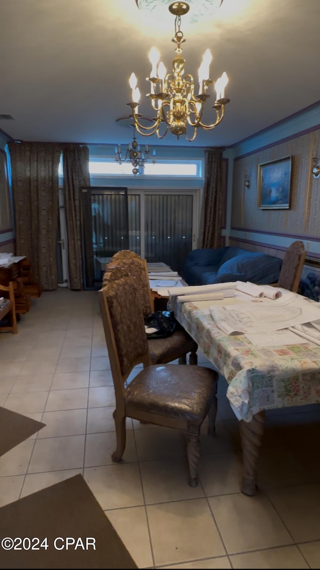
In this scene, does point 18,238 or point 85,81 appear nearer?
point 85,81

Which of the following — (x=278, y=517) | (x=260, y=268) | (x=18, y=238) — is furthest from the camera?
(x=18, y=238)

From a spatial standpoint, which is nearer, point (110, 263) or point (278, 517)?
point (278, 517)

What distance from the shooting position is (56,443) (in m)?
2.11

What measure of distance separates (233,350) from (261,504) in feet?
2.53

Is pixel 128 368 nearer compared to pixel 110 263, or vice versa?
pixel 128 368

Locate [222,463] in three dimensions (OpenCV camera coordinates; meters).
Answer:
(0.35, 0.99, 1.95)

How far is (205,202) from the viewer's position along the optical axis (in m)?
6.14

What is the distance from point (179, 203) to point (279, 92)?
10.6ft

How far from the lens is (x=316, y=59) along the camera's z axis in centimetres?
262

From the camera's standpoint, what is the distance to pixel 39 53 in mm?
2516

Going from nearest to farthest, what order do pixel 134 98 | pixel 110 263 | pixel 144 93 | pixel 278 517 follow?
pixel 278 517 < pixel 134 98 < pixel 110 263 < pixel 144 93

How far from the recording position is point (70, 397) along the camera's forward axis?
8.61 feet

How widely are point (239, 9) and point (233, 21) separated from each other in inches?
5.2

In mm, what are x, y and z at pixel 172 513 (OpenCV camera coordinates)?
(59, 1060, 1624)

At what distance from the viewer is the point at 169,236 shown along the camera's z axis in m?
6.48

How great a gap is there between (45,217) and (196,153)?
2.81 m

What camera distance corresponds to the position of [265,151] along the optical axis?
492 cm

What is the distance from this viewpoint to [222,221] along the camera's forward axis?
250 inches

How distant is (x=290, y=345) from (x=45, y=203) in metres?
5.08

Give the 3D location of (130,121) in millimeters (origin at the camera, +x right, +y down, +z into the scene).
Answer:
(-350, -1959, 4195)

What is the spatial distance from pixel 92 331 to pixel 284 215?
2.81 m

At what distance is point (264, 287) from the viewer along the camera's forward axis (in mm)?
2631
